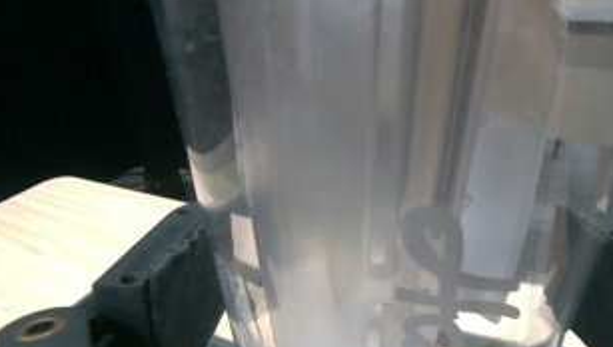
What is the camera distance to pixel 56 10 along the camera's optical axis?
1.235 metres

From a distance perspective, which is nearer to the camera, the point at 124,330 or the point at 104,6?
the point at 124,330

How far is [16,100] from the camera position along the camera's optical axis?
45.99 inches

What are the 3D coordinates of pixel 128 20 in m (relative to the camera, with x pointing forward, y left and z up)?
(1.362, 0.523, 0.453)

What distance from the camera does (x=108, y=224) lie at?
442 millimetres

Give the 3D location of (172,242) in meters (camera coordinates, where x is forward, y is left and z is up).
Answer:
(0.078, 0.023, -0.012)

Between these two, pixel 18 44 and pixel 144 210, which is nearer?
pixel 144 210

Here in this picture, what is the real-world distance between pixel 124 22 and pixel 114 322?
145.3 cm

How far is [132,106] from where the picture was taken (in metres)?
1.462

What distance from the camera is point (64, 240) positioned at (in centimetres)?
42.3

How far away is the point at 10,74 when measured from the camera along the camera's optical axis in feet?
3.773

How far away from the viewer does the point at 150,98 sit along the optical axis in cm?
146.3

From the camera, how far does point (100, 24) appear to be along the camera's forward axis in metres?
1.353

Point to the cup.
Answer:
(376,200)

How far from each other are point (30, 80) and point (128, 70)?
10.62 inches

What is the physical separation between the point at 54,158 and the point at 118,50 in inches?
14.48

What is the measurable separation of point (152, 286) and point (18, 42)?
133.3 centimetres

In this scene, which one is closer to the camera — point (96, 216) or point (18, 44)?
point (96, 216)
